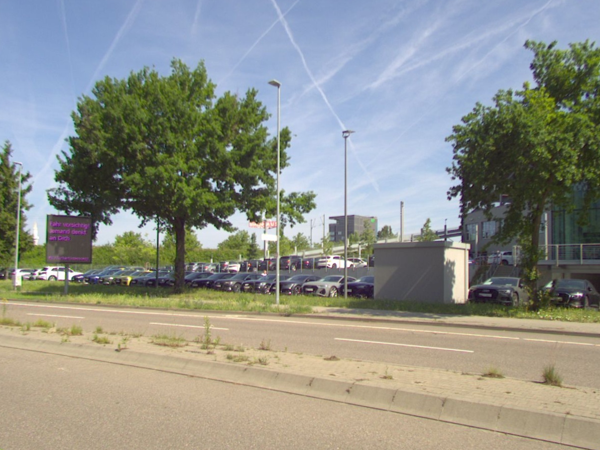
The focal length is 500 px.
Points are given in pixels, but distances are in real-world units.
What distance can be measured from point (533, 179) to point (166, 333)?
12.1 meters

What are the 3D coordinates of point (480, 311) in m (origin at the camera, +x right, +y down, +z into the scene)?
(6.38, 2.98, 17.80)

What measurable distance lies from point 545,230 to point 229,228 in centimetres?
1776

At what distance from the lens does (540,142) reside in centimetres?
1437

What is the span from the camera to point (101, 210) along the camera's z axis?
31.2 meters

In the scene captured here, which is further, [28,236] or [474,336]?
[28,236]

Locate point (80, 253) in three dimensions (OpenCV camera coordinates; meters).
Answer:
(-12.79, 1.62, 28.77)

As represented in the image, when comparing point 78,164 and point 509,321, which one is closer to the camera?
point 509,321

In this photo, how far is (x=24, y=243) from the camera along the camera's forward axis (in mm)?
48329

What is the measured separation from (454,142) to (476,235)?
6454 centimetres

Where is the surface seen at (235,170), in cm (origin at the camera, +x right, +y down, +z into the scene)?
(-345, -284, 2691)

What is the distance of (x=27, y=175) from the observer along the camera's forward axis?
158ft

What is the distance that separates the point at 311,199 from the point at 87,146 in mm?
13044

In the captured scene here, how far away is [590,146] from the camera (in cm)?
1430

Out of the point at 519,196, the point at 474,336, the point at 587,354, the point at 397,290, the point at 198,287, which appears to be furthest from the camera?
the point at 198,287

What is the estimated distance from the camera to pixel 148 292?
1334 inches

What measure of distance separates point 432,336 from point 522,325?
158 inches

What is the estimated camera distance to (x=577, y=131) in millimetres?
14462

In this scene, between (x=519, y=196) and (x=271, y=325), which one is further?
(x=519, y=196)

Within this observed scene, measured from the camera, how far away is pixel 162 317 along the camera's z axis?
57.7ft

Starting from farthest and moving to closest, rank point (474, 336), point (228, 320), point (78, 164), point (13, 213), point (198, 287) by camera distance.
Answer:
1. point (13, 213)
2. point (198, 287)
3. point (78, 164)
4. point (228, 320)
5. point (474, 336)

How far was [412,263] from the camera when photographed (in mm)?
22685

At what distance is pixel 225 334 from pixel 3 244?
44.2 metres
